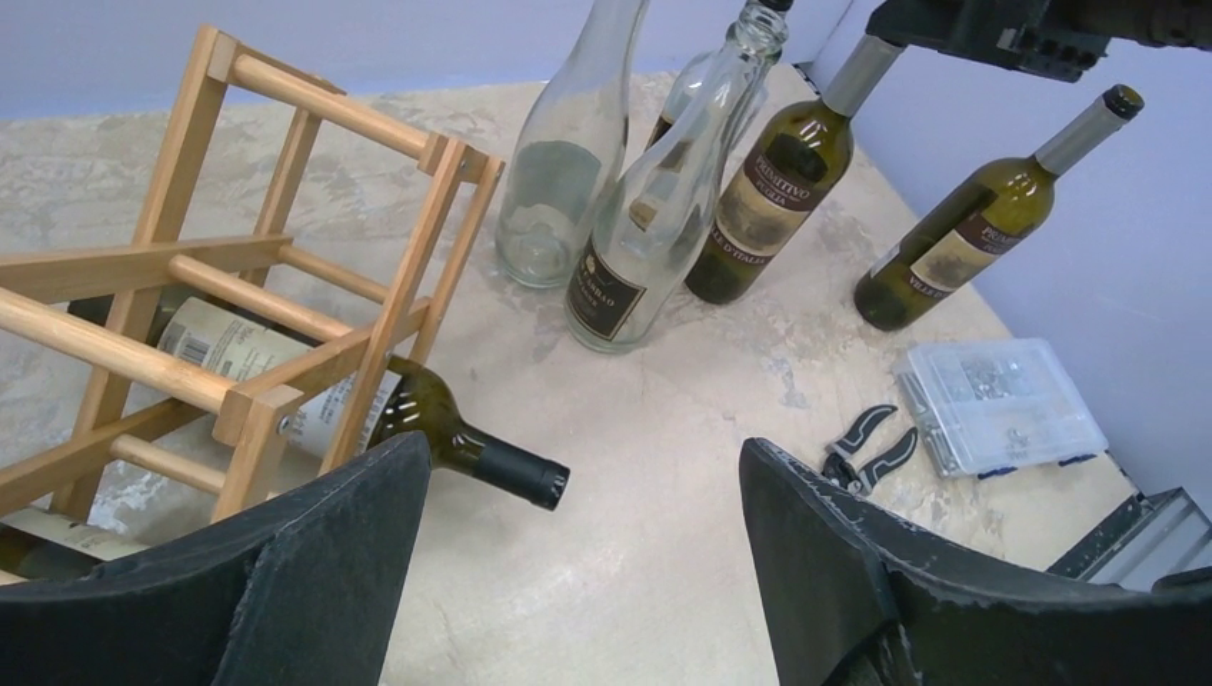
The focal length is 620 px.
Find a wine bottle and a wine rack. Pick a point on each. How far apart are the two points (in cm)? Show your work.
Wine bottle: pixel (566, 165), depth: about 45.0 cm
Wine rack: pixel (77, 279), depth: about 25.0 cm
Offset across the image: about 21.3 cm
Depth offset = 45.0 - 25.0 = 20.0 cm
Total distance = sqrt(offset across the image^2 + depth offset^2) = sqrt(21.3^2 + 20.0^2) = 29.2 cm
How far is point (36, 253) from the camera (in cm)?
23.6
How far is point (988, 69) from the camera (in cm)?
73.9
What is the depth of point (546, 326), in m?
0.548
